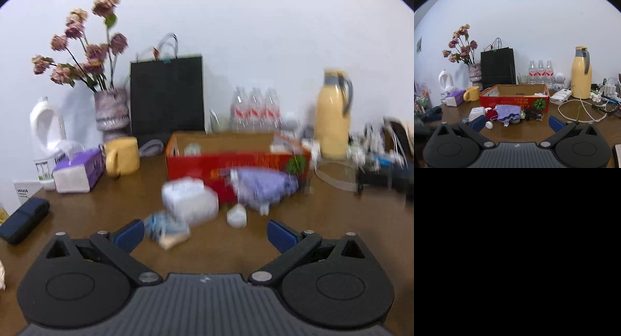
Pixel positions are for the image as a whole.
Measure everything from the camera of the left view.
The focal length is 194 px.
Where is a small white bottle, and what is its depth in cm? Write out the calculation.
Position in the image: (237, 216)
Endpoints: (226, 217), (246, 215)
Size in the image = sqrt((246 - 226)^2 + (217 - 215)^2) = 20 px
Physical size: about 3.0 cm
Distance from the camera = focal length * physical size / size in the image = 194 * 3.0 / 20 = 29.1 cm
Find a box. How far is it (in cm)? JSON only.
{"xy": [232, 163], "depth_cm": 39.3}
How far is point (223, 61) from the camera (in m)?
0.647
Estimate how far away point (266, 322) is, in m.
0.038
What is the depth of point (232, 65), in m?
0.654
